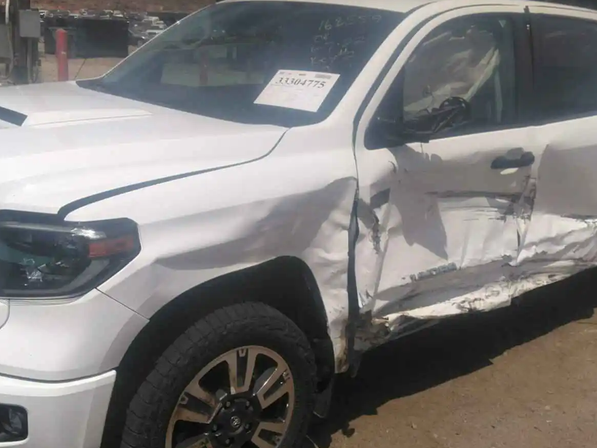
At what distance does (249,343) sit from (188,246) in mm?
467

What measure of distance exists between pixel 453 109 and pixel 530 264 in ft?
3.79

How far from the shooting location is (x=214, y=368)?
9.50 ft

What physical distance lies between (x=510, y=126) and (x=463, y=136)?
15.0 inches

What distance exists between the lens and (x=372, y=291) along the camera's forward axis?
3.37 meters

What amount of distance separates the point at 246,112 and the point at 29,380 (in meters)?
1.46

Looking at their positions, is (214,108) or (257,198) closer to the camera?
(257,198)

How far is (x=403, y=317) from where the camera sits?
3.59 meters

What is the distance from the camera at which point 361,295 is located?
10.9 ft

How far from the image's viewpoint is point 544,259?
14.1 ft

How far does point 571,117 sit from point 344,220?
1.79 m

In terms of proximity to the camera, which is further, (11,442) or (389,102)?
(389,102)

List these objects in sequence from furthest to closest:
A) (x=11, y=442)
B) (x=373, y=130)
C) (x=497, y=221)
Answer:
(x=497, y=221) → (x=373, y=130) → (x=11, y=442)

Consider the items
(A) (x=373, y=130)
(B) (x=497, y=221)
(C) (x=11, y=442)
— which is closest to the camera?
(C) (x=11, y=442)

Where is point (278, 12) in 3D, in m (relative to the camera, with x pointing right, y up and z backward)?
(-0.10, 1.03, -4.07)

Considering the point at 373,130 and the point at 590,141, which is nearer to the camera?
the point at 373,130

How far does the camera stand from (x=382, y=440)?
3763 millimetres

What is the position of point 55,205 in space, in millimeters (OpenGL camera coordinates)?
(-734, 56, -2496)

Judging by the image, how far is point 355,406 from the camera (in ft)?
13.4

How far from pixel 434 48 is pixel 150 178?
1.65 metres

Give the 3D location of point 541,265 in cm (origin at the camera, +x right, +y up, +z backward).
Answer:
(126, -21, -432)

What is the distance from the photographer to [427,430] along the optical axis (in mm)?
3874

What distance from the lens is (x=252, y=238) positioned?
9.41ft
